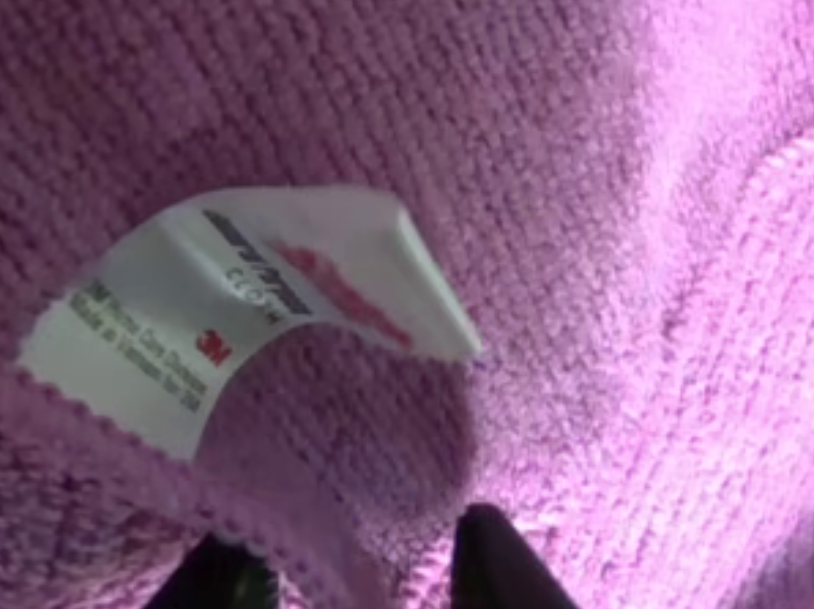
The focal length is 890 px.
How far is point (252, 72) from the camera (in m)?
0.074
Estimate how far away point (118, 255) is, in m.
0.073
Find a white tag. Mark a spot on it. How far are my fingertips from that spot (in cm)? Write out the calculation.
Where the fingertips would meet: pixel (350, 545), depth ≈ 9.5 cm
White tag: pixel (258, 260), depth ≈ 8.0 cm
Ahead = object depth - fingertip depth = 8.0 - 9.5 = -1.5 cm
Right of the fingertips ≈ -0.8 cm
Down from the fingertips ≈ -3.1 cm
Total distance = √(ahead² + right² + down²) = √((-1.5)² + (-0.8)² + (-3.1)²) = 3.5 cm
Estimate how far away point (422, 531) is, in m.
0.106
